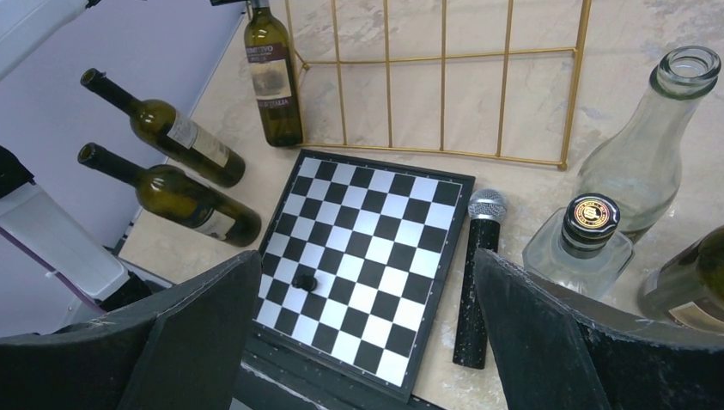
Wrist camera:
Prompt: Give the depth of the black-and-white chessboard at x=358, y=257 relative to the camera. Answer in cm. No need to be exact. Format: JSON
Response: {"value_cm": 56}

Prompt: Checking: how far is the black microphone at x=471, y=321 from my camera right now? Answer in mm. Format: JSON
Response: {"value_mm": 448}

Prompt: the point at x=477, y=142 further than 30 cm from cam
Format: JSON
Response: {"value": true}

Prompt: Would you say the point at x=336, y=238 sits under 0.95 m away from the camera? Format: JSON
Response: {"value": true}

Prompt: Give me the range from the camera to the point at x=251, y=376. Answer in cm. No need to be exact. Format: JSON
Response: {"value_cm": 56}

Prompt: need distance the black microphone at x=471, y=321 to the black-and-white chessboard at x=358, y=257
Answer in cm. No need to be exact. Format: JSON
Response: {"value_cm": 19}

